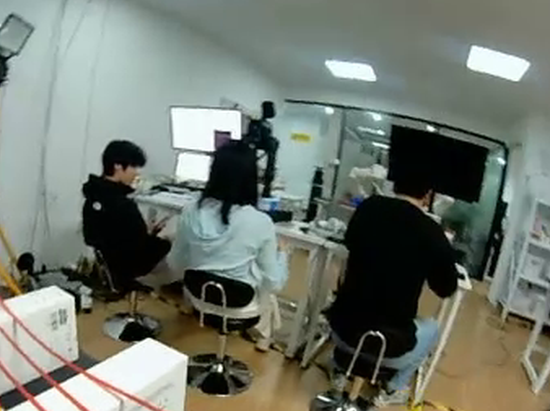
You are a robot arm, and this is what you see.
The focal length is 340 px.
Need depth of pixel (222, 239) from the camera. I need it in metres. Return JSON. -> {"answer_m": 1.33}
need distance pixel (420, 43) to pixel (222, 239)
I need it in metres. Return JSON. -> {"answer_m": 3.05}
distance camera pixel (366, 160)
I need it in metres. Return JSON. -> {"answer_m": 5.81}
distance from pixel (283, 130) to pixel (178, 312)? I need it in metres. Return JSON. -> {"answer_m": 4.50}
